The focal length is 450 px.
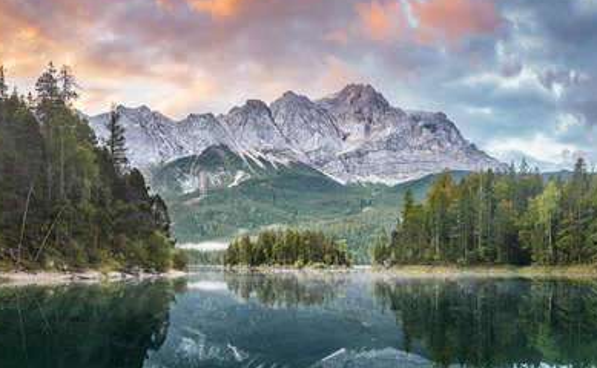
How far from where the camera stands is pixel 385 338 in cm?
2373

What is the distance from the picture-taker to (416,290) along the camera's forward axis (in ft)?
186

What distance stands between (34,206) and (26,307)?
151 feet

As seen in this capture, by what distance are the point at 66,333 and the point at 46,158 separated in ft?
212

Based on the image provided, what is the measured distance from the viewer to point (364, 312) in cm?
3530

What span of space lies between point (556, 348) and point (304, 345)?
11.6m

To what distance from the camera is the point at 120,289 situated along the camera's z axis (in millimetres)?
56604

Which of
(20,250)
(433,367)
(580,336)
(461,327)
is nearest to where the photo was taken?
(433,367)

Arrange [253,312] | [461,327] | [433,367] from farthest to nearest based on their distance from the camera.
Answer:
[253,312], [461,327], [433,367]

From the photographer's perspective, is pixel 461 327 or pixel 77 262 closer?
pixel 461 327

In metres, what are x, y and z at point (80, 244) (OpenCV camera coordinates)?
(-36.81, 10.59, 76.60)

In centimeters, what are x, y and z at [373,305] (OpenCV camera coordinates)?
(671, 1099, 3949)

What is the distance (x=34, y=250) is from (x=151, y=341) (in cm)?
5706

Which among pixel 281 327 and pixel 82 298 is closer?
pixel 281 327

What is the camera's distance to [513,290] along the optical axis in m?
52.3

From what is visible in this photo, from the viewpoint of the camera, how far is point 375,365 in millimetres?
17722

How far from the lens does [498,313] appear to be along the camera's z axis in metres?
31.6

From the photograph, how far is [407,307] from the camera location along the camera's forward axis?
123ft

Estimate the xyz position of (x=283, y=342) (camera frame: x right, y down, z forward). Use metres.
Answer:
(-0.81, 8.51, 23.42)

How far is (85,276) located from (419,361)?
67879 millimetres

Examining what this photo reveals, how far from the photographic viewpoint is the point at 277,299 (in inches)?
1864

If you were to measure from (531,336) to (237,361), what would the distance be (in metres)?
14.9

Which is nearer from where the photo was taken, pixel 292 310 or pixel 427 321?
pixel 427 321
